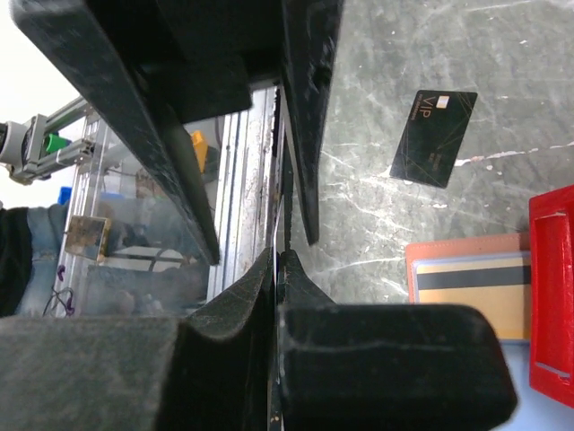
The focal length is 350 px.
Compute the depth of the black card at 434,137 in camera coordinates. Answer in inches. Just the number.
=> 12.2
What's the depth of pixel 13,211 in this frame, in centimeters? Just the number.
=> 97.1
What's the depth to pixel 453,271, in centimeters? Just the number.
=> 26.8
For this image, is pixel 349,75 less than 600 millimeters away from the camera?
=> Yes
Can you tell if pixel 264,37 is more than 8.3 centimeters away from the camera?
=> Yes
